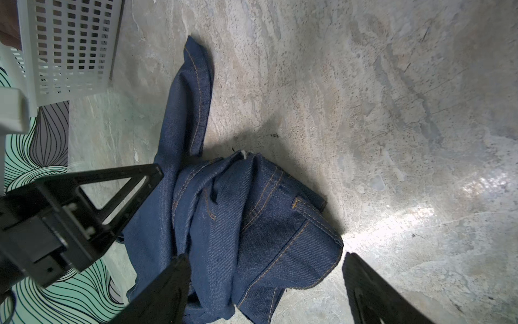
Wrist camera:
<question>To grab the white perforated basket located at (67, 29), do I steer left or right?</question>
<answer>left</answer>
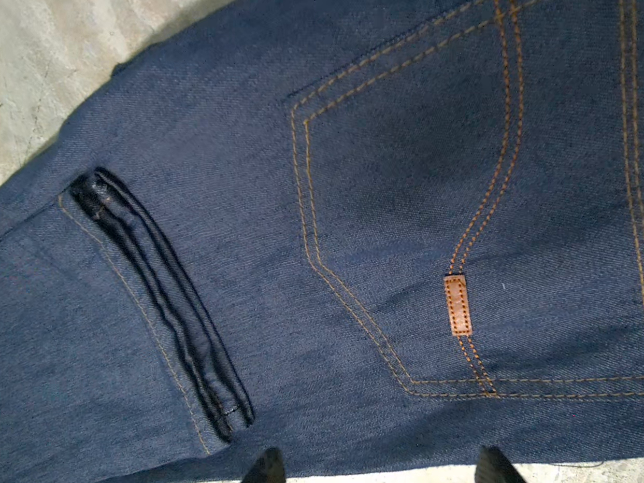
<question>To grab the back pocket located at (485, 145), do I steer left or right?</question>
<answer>right</answer>
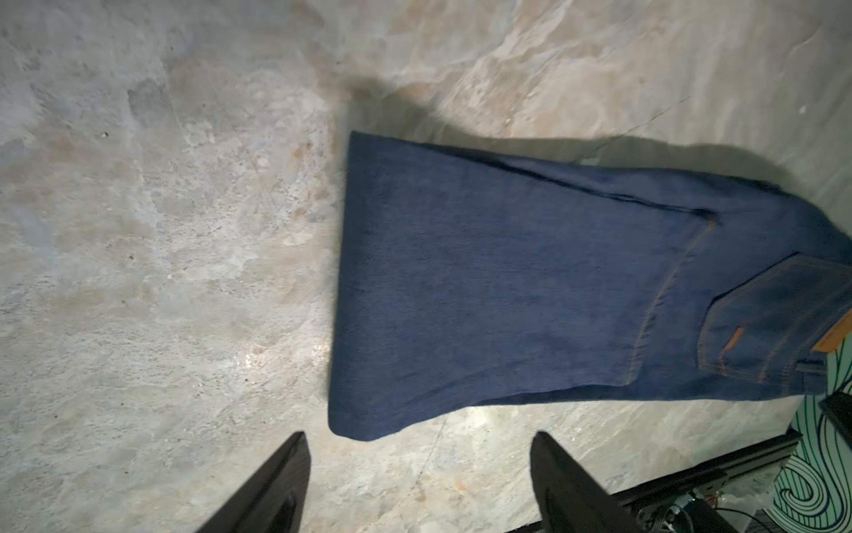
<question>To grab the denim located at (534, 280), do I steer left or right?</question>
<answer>right</answer>
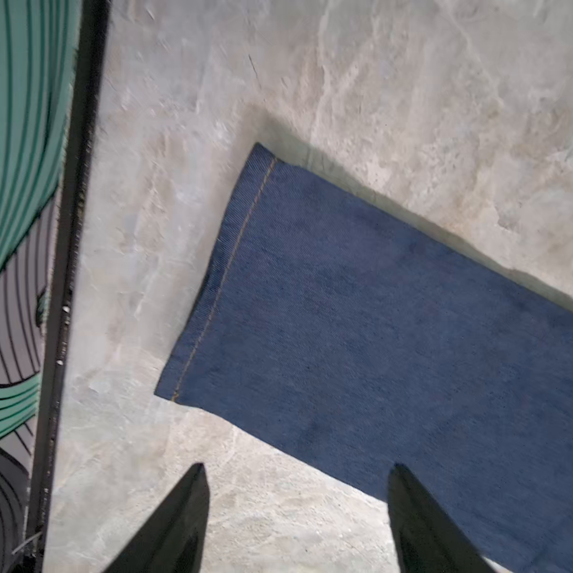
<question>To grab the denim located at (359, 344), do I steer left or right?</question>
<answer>right</answer>
